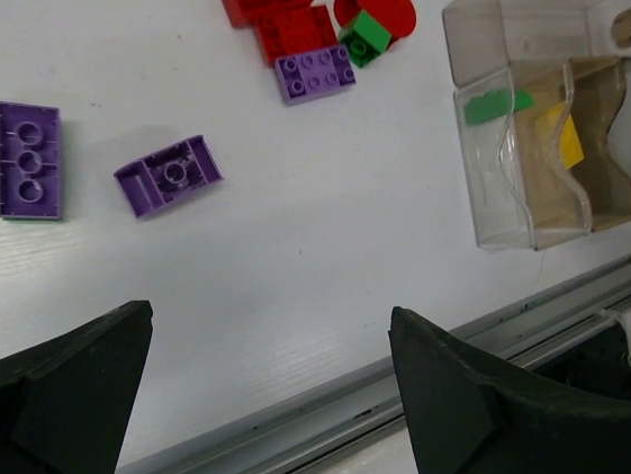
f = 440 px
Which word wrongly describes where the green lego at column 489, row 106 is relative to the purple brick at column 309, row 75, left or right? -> left
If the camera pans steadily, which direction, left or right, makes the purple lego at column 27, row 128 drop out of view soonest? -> right
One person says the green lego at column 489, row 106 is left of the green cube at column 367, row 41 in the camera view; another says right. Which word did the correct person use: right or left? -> right
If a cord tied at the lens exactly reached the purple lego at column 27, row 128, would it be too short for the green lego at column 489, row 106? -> yes
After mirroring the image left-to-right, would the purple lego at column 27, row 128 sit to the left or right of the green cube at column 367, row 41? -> right
